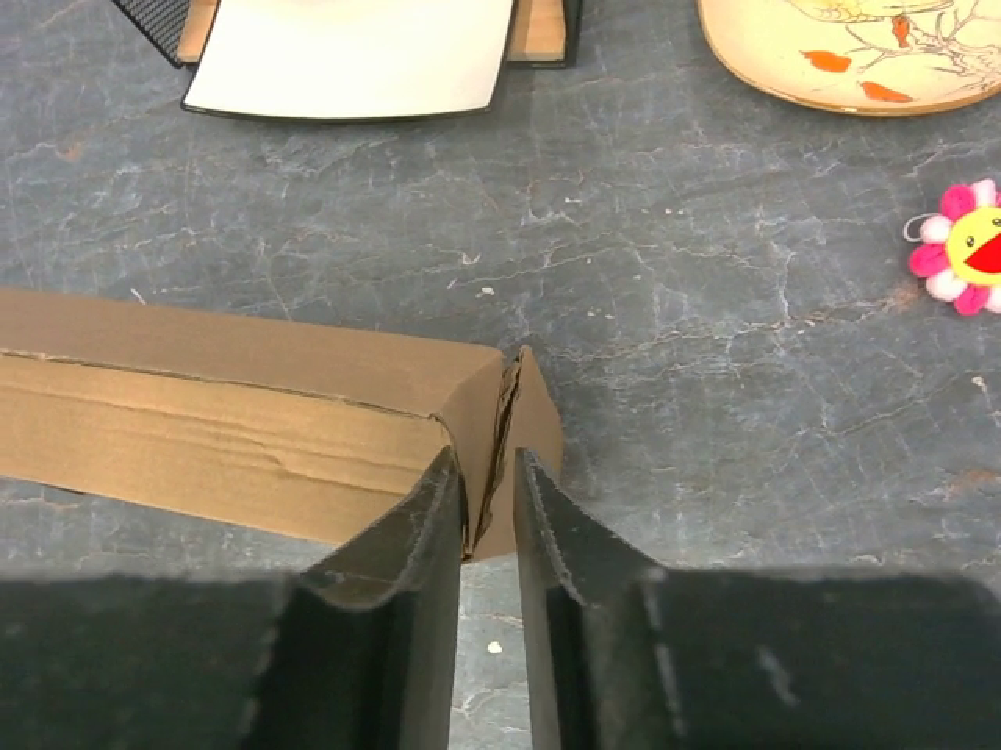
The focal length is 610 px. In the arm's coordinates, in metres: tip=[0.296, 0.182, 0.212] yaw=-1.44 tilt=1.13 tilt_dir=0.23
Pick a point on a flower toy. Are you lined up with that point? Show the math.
Flower toy: pixel (957, 261)
Where the gripper would land if lowered vertically: (513, 474)
Gap right in the picture ≈ 0.206 m
Gap up in the picture ≈ 0.116 m
Picture right, in the arm's axes = (cos(yaw), sin(yaw)) = (cos(-1.44), sin(-1.44)) = (0.130, -0.991)
Picture up, in the arm's axes = (-sin(yaw), cos(yaw)) = (0.991, 0.130)
Move = gap right × picture right + gap up × picture up = 0.206 × (0.130, -0.991) + 0.116 × (0.991, 0.130) = (0.142, -0.189) m
New position = tip + move = (0.296, 0.182) + (0.142, -0.189) = (0.438, -0.007) m
Length of the move = √(0.142² + (-0.189)²) = 0.236 m
Lined up (within 0.02 m)? 0.236 ≥ 0.02, so no
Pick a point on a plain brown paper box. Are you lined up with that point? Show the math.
Plain brown paper box: pixel (272, 425)
Where the gripper would land if lowered vertically: (513, 474)
Gap right in the picture ≈ -0.068 m
Gap up in the picture ≈ 0.014 m
Picture right, in the arm's axes = (cos(yaw), sin(yaw)) = (cos(-1.44), sin(-1.44)) = (0.130, -0.991)
Picture up, in the arm's axes = (-sin(yaw), cos(yaw)) = (0.991, 0.130)
Move = gap right × picture right + gap up × picture up = -0.068 × (0.130, -0.991) + 0.014 × (0.991, 0.130) = (0.005, 0.069) m
New position = tip + move = (0.296, 0.182) + (0.005, 0.069) = (0.301, 0.251) m
Length of the move = √(0.005² + 0.069²) = 0.069 m
Lined up (within 0.02 m)? 0.069 ≥ 0.02, so no
